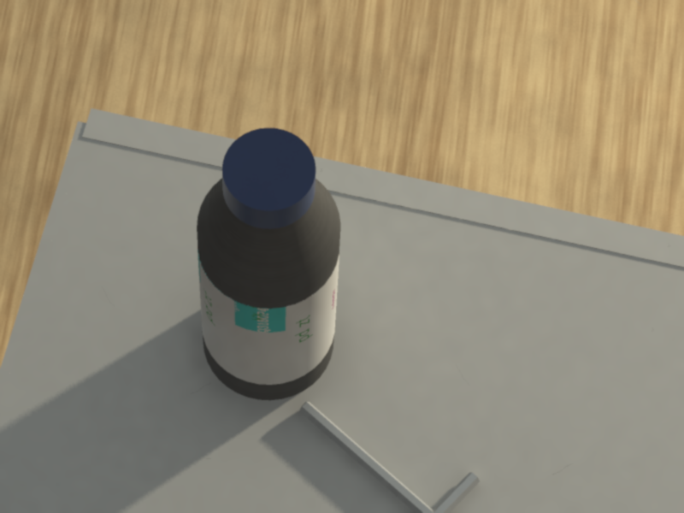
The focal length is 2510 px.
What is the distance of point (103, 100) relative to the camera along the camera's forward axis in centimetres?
155.3

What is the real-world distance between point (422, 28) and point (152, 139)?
644 millimetres

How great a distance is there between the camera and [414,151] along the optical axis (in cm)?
154.3

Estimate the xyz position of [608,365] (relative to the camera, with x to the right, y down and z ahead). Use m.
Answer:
(0.098, 0.040, 0.923)

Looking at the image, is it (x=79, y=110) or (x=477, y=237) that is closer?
(x=477, y=237)

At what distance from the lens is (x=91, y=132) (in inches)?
37.72

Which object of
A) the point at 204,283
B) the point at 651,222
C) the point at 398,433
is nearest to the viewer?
the point at 204,283

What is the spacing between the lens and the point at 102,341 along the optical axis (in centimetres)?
92.1

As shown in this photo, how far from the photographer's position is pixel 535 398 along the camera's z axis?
3.005ft

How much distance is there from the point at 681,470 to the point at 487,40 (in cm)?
70.7

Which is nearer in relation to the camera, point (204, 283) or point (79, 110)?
point (204, 283)

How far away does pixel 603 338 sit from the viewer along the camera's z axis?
3.042ft

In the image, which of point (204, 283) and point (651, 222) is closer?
point (204, 283)

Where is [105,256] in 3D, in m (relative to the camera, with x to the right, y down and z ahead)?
(-0.088, 0.000, 0.936)

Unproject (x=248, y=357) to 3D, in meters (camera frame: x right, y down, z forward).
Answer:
(-0.033, 0.036, 0.880)

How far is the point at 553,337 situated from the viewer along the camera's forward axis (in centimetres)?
92.7

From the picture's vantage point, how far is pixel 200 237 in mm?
834

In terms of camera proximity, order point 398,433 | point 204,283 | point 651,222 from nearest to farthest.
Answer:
point 204,283, point 398,433, point 651,222

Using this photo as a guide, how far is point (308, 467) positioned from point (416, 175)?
0.649 meters

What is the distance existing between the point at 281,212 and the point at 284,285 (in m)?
0.038

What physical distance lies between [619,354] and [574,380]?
0.020m

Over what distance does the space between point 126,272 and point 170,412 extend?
5.9cm

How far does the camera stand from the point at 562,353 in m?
0.924
